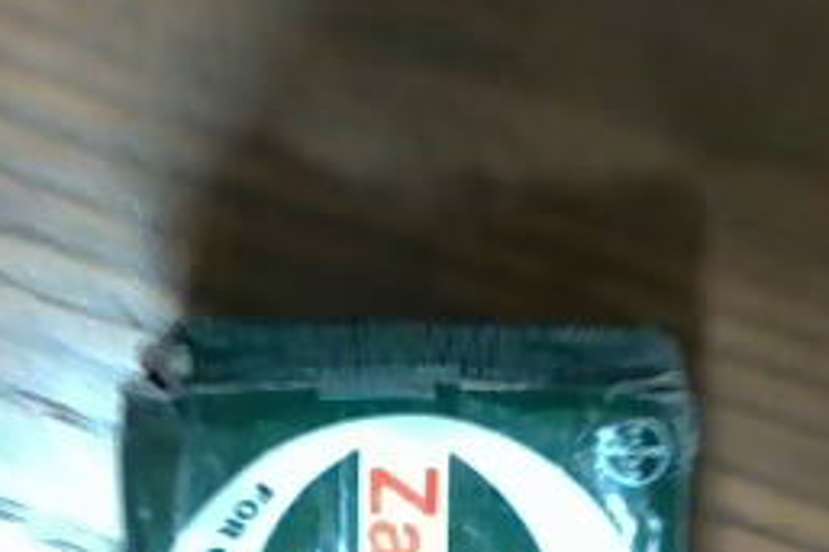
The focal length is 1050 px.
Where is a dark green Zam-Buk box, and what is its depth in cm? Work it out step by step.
Position in the image: (408, 482)
Endpoints: (130, 537), (685, 537)
Span in the image = 685 - 130 = 555 px
Physical span ~ 6.0 cm
Depth = focal length * physical span / span in the image = 1050 * 6.0 / 555 = 11.4 cm
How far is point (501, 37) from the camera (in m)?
0.132
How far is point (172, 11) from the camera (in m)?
0.134
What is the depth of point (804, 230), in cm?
13.3
